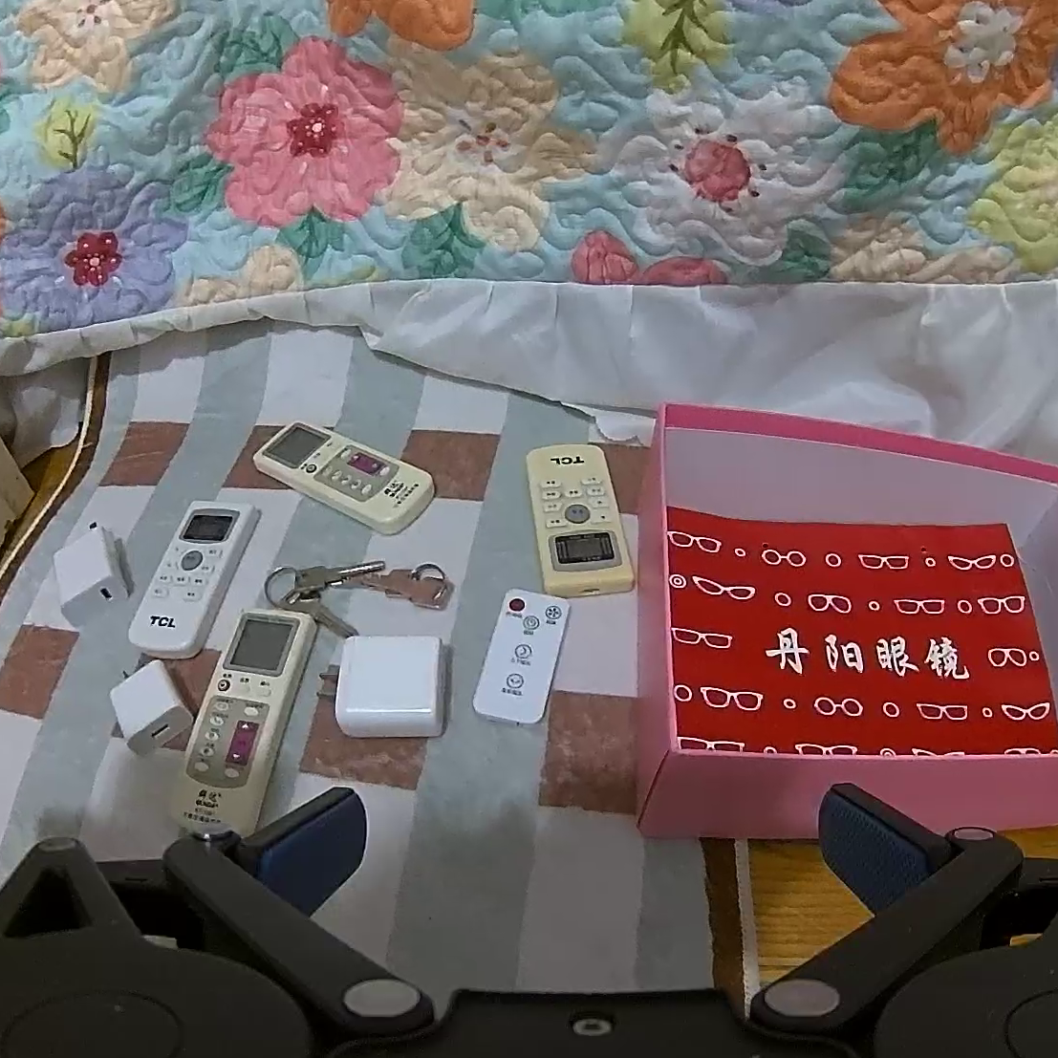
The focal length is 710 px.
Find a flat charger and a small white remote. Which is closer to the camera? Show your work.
Flat charger: at (389, 686), depth ≈ 36.3 cm
Small white remote: at (522, 656), depth ≈ 40.3 cm
Depths: 36.3 < 40.3
Answer: flat charger
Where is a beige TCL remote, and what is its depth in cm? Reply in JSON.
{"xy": [578, 518], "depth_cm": 44.9}
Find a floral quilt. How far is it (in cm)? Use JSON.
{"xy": [599, 123], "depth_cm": 34.3}
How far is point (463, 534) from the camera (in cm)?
45.9
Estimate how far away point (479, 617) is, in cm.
42.4
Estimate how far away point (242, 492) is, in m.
0.473
